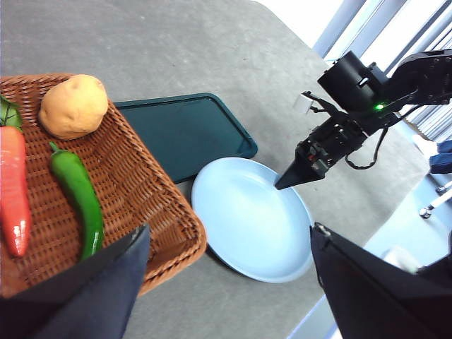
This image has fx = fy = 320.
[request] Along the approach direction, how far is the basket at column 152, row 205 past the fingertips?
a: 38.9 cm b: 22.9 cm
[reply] b
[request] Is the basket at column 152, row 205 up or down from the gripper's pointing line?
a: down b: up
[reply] a
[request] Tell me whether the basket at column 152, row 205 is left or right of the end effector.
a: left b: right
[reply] a
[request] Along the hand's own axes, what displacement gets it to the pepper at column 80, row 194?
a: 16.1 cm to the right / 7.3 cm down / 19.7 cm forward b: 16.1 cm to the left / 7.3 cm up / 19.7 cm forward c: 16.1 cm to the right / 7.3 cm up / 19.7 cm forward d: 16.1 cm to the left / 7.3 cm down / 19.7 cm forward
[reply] d
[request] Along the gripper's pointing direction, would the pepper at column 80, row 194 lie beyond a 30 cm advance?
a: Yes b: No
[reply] b
